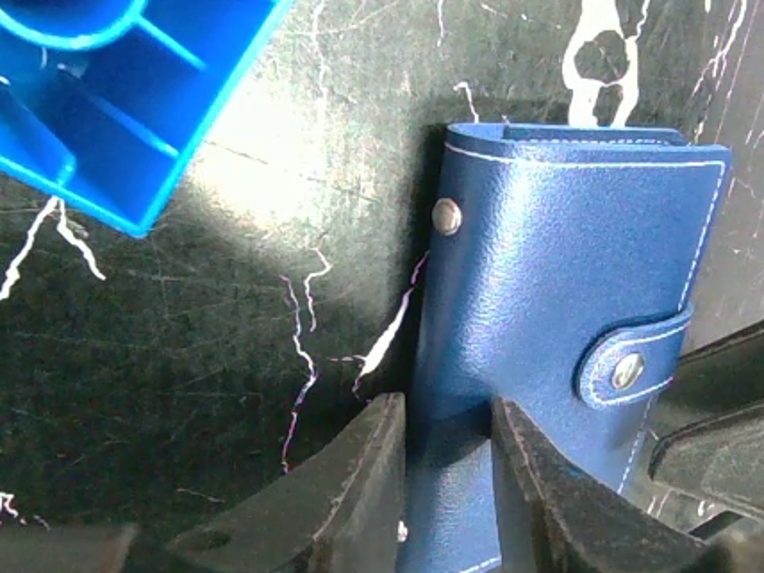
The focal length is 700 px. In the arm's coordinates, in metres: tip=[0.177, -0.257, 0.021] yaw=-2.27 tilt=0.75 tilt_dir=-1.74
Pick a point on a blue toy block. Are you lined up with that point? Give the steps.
Blue toy block: pixel (79, 33)
Going straight down, the gripper lands at: (444, 414)
Error right in the picture ≈ -0.061 m
Error up in the picture ≈ 0.083 m
Picture right, in the arm's axes = (cos(yaw), sin(yaw)) = (cos(-2.27), sin(-2.27)) = (-0.644, -0.765)
Picture up, in the arm's axes = (-sin(yaw), cos(yaw)) = (0.765, -0.644)
Move = error right × picture right + error up × picture up = -0.061 × (-0.644, -0.765) + 0.083 × (0.765, -0.644) = (0.103, -0.007) m
Goal = tip + move = (0.177, -0.257) + (0.103, -0.007) = (0.280, -0.264) m
Length of the move = √(0.103² + (-0.007)²) = 0.103 m
Lined up (within 0.02 m)? 0.103 ≥ 0.02, so no
